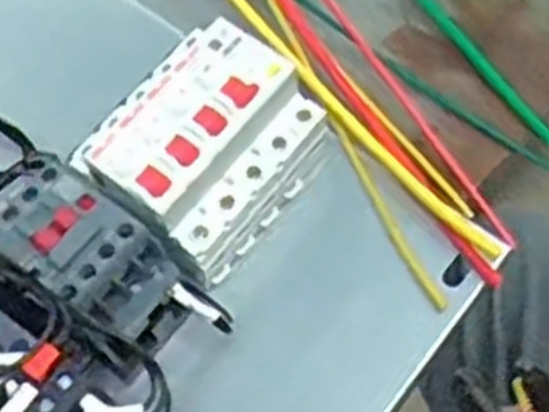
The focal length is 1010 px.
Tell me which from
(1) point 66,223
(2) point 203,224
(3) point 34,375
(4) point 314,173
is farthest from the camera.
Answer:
(4) point 314,173

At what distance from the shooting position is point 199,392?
1.585ft

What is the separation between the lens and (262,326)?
0.490 metres

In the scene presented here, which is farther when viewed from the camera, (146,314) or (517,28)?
(517,28)

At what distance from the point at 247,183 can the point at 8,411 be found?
0.475 feet

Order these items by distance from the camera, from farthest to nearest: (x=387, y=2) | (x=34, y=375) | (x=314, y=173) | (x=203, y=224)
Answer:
(x=387, y=2), (x=314, y=173), (x=203, y=224), (x=34, y=375)

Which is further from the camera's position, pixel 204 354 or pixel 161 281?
pixel 204 354

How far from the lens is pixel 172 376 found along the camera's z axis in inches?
19.08

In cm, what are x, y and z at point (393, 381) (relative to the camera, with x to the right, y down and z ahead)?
(5.6, 8.2, 46.8)

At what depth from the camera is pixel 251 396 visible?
0.483 metres

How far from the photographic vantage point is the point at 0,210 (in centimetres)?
41.5

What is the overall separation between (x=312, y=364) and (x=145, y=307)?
97 mm

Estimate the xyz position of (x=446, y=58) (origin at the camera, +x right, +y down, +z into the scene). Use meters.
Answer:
(0.092, -0.079, 0.534)

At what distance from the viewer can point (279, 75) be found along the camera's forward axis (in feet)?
1.442

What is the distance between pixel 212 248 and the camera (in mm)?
434

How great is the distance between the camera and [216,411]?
1.583 feet

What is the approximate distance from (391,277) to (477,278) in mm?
40

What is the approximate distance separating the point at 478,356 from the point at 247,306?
21.0 cm

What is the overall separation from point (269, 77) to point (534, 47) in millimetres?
194

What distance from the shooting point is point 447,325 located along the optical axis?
0.463 meters

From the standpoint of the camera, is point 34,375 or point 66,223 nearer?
point 34,375

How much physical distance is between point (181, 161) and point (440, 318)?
0.461 feet

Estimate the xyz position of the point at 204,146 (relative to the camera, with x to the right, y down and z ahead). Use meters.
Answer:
(-0.029, -0.025, 0.426)
